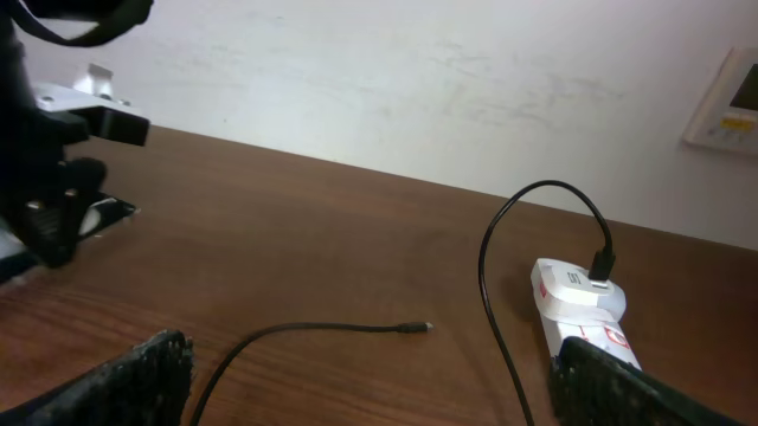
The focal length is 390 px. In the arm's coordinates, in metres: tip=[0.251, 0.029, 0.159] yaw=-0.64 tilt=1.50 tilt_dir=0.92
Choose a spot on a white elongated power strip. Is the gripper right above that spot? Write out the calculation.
White elongated power strip: at (578, 302)
Going straight down, the gripper lands: below the picture
Offset right in the picture: about 0.192 m
Offset up in the picture: about 0.186 m
Picture right, in the arm's axes = (cos(yaw), sin(yaw)) = (cos(-0.64), sin(-0.64)) = (0.802, -0.597)
Picture up, in the arm's axes = (-sin(yaw), cos(yaw)) = (0.597, 0.802)
Move = offset right * picture right + offset up * picture up = 0.192 * (0.802, -0.597) + 0.186 * (0.597, 0.802) = (0.265, 0.035) m
Target = tip + move = (0.251, 0.029) + (0.265, 0.035) = (0.516, 0.064) m
Length of the move = sqrt(0.265^2 + 0.035^2) = 0.267 m
Lined up (within 0.02 m)? 0.267 >= 0.02, so no
